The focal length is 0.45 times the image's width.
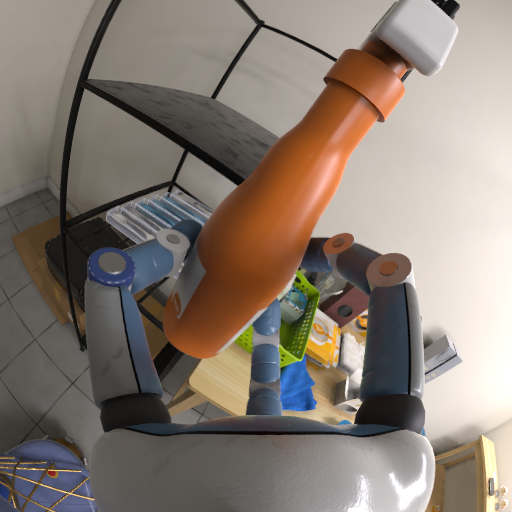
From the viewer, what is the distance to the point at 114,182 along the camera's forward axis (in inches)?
40.45

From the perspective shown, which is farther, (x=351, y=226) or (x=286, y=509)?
(x=351, y=226)

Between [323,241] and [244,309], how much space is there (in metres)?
0.050

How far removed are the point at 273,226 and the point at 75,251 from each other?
3.474ft

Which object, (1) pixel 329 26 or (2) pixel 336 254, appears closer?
(2) pixel 336 254

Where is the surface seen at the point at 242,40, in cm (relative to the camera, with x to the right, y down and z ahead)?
(-4.7, -74.4, 55.3)

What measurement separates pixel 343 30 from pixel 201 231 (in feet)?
2.725

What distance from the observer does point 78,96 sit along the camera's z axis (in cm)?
23.4

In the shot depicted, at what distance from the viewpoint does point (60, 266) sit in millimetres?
709

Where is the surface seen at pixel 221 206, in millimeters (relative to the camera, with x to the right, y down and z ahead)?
(-15, -22, 101)

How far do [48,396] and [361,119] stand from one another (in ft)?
4.289

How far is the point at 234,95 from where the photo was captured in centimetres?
66.6

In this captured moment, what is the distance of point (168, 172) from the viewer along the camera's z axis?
89.4 cm

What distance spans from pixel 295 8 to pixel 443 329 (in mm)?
1399

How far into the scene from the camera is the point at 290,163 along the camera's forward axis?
84mm

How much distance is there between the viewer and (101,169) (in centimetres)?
102.2

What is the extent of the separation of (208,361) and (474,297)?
104.7cm

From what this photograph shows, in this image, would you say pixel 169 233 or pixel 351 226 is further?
pixel 351 226

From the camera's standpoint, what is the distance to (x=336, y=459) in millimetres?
21

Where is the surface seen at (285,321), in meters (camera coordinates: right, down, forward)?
(0.092, 0.204, 0.696)

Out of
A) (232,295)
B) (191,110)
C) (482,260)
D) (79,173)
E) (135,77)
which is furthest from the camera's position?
(79,173)

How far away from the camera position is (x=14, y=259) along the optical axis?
84.8cm

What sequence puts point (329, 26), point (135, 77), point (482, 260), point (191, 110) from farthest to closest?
point (135, 77) > point (482, 260) > point (329, 26) > point (191, 110)
